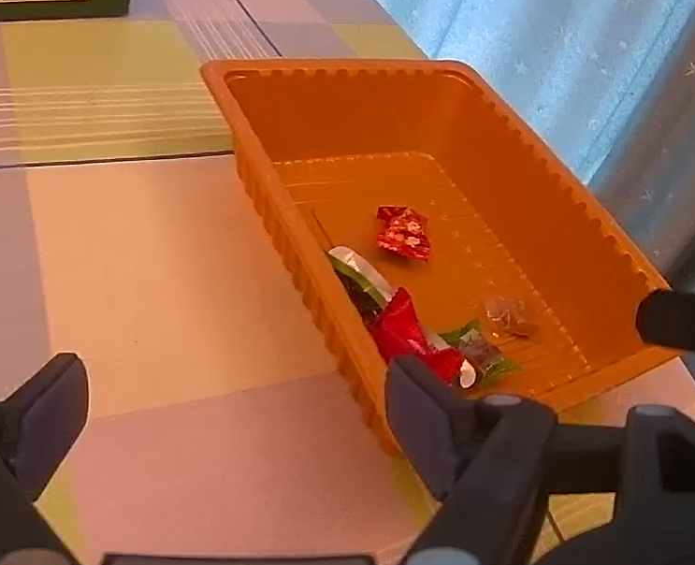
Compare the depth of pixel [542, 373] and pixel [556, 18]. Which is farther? Pixel [556, 18]
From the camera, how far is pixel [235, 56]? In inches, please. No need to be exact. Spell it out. Twenty-one inches
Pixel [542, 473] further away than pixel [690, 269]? No
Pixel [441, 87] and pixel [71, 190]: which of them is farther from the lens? Pixel [441, 87]
